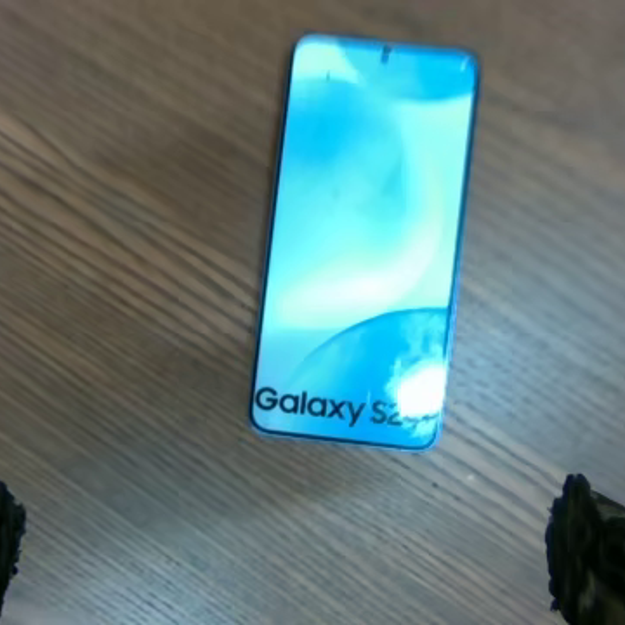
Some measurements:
Prompt: How far does the camera sit from the phone?
A) 0.477 meters B) 0.221 meters
Response: B

Prompt: How much is the width of the phone?
A) 0.038 meters B) 0.074 meters C) 0.285 meters D) 0.145 meters
Response: B

Prompt: If you measured the phone with a tape, what would you get along its longest side?
A) 0.158 meters B) 0.341 meters
Response: A

